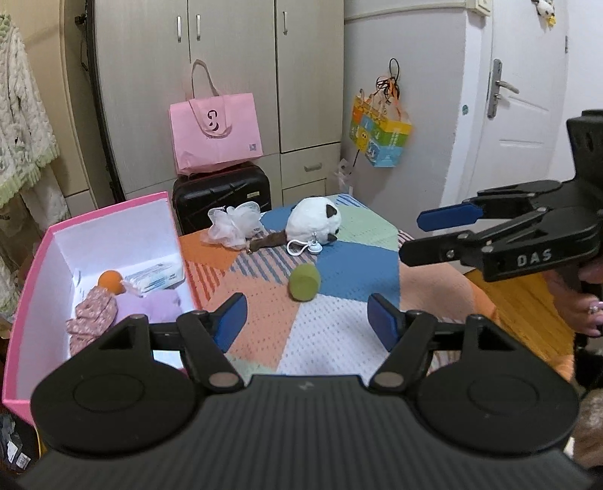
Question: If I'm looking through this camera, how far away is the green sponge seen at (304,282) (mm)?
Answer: 339mm.

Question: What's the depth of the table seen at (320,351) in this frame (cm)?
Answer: 29.0cm, roughly.

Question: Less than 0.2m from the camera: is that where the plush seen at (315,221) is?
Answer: No

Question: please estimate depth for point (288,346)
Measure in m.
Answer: 0.294m, roughly.

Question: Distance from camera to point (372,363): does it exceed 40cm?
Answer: No

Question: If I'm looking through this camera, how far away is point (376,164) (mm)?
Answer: Roughly 1020mm.

